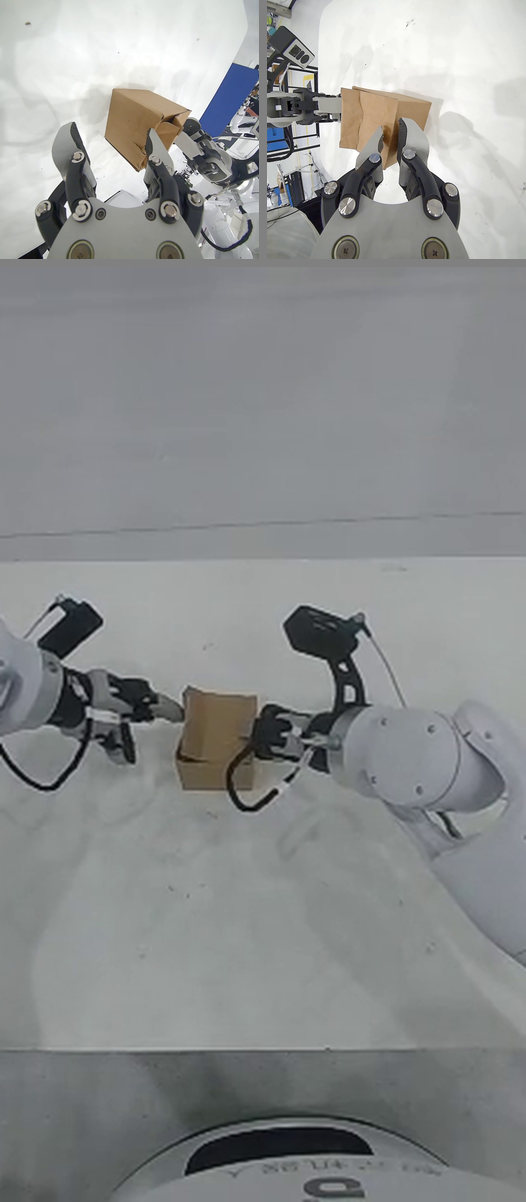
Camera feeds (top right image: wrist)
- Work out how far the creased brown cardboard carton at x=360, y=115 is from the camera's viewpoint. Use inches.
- 6 in
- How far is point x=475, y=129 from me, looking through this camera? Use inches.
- 5 in
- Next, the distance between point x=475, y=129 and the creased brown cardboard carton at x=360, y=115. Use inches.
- 6 in
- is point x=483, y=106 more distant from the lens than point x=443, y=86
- no
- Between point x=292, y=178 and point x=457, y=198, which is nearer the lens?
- point x=457, y=198
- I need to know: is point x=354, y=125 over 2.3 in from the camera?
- yes
